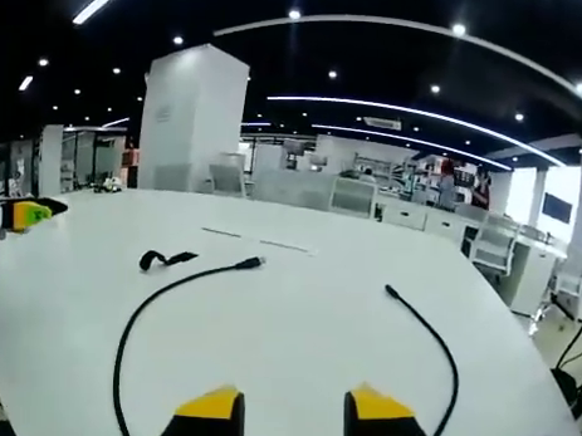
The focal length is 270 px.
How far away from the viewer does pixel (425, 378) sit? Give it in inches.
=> 8.0 inches
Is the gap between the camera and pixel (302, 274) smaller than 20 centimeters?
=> no
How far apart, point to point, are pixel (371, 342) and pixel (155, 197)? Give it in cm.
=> 120.8 centimeters
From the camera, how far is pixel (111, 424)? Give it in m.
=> 0.113 meters
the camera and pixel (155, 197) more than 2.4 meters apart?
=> no
